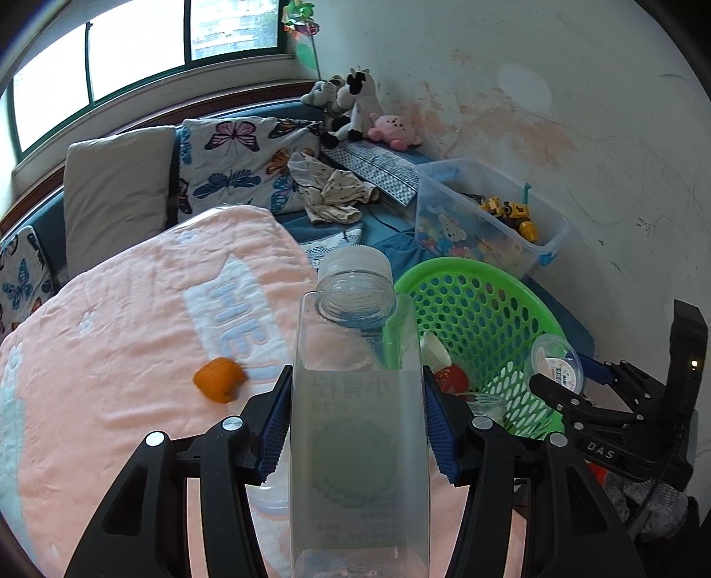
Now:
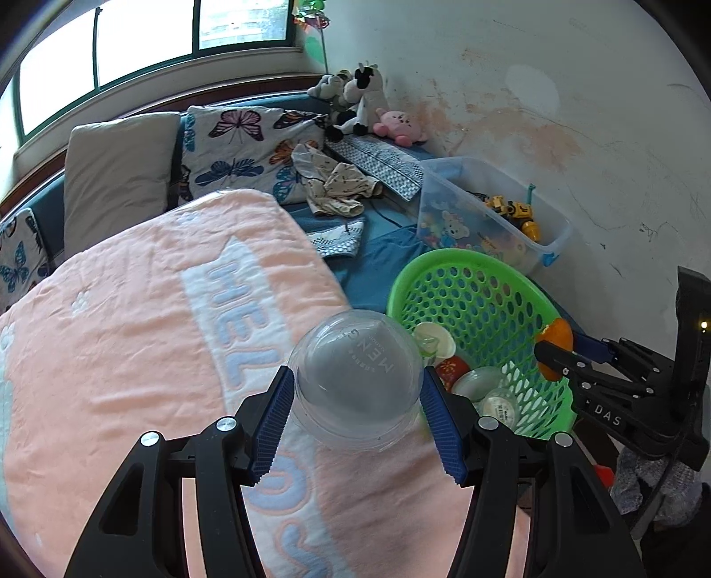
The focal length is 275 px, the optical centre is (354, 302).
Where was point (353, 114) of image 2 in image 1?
[348, 119]
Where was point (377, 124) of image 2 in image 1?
[371, 129]
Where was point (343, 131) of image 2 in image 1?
[338, 137]
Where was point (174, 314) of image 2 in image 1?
[178, 333]
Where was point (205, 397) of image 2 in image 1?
[211, 412]
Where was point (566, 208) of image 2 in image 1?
[563, 205]
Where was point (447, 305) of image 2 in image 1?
[444, 312]
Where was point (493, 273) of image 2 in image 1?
[489, 280]
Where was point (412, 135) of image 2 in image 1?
[407, 139]
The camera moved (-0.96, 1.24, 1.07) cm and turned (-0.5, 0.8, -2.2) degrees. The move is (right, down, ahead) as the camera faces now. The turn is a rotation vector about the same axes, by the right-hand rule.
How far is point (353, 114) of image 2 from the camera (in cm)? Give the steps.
In image 1: (348, 119)
Lens distortion: too large to triangulate
Estimated depth ~ 95.2 cm
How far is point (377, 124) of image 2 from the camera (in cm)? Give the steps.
In image 1: (371, 129)
Lens distortion: too large to triangulate
Estimated depth ~ 90.9 cm
